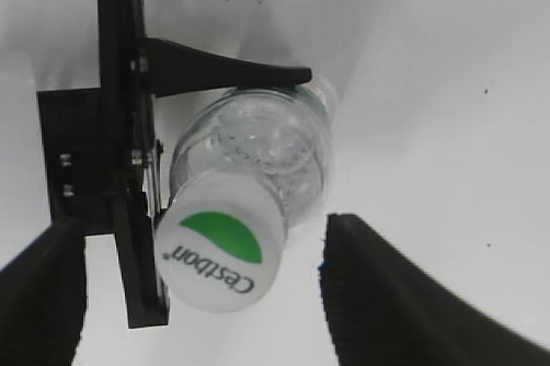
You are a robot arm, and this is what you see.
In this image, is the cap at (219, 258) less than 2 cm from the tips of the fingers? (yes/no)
yes
